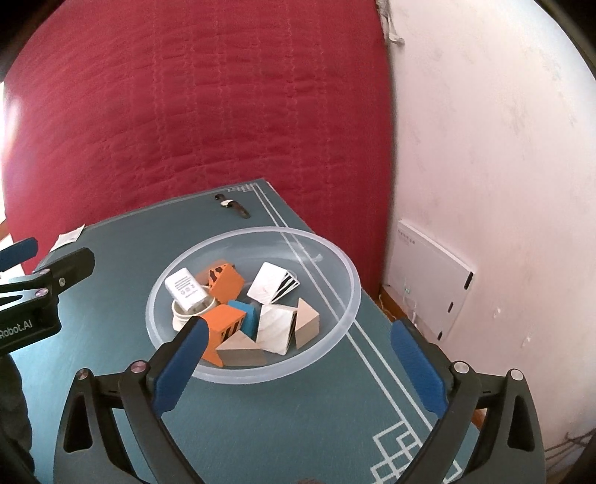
Does the gap between the lens and the surface at 303,306 exceed 10 inches?
=> No.
Does the gap between the lens and the surface at 227,246 exceed 5 inches?
=> Yes.
Does the gap between the lens and the surface at 333,321 exceed 20 inches?
=> No.
